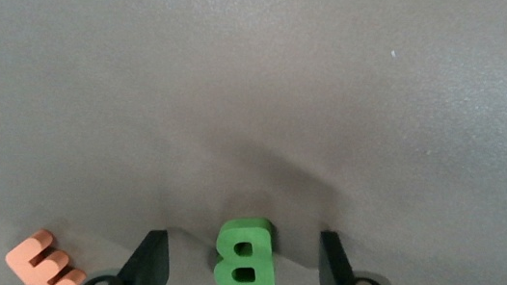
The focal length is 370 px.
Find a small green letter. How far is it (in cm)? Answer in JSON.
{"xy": [245, 268], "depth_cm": 15.9}
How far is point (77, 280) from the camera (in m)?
0.165
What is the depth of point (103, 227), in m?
0.163
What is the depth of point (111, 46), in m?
0.144
